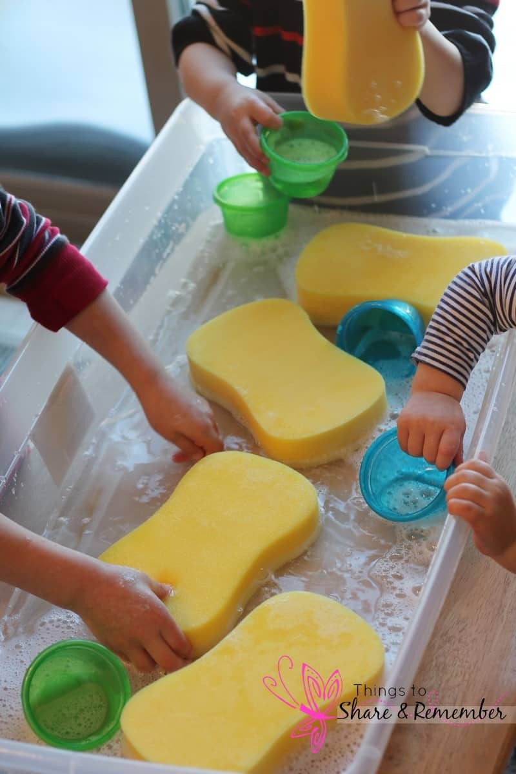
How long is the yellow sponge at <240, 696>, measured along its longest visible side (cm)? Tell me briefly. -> That's around 19.9 centimeters.
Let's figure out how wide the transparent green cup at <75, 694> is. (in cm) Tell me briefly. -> 8.4 centimeters or so.
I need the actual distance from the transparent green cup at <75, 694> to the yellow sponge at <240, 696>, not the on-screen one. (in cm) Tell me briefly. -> 13.7 centimeters or so.
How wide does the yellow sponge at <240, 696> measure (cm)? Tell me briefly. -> That'd be about 9.4 centimeters.
